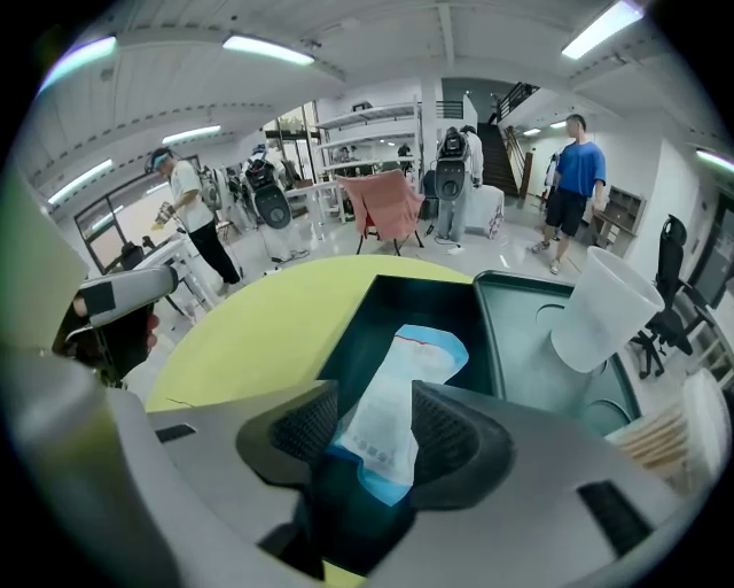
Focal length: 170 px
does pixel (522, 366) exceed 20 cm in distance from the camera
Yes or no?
No
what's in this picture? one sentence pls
A wrist-camera view of a two-jaw gripper over a round yellow-green table with a white and blue packet, a dark tray and a translucent cup, in a bright workshop with people and equipment behind.
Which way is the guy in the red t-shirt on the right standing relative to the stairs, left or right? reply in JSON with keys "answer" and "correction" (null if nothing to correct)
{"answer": "right", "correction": "his t-shirt is blue, not red"}
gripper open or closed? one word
Open
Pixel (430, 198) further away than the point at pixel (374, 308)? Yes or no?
Yes
